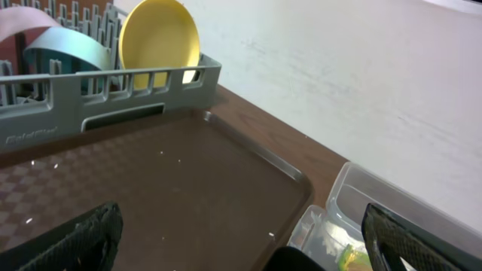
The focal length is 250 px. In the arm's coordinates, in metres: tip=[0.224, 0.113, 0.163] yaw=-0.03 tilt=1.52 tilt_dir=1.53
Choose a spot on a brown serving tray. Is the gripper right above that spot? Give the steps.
Brown serving tray: pixel (213, 198)
Where the gripper would land: below the picture
Error right in the picture ≈ 0.010 m
Error up in the picture ≈ 0.190 m
Picture right, in the arm's axes = (cos(yaw), sin(yaw)) = (cos(-0.03), sin(-0.03)) = (1.000, -0.030)
Picture up, in the arm's axes = (-sin(yaw), cos(yaw)) = (0.030, 1.000)
Move = error right × picture right + error up × picture up = 0.010 × (1.000, -0.030) + 0.190 × (0.030, 1.000) = (0.016, 0.190) m
New position = tip + move = (0.224, 0.113) + (0.016, 0.190) = (0.240, 0.303) m
Length of the move = √(0.016² + 0.190²) = 0.191 m
Lined up (within 0.02 m)? 0.191 ≥ 0.02, so no
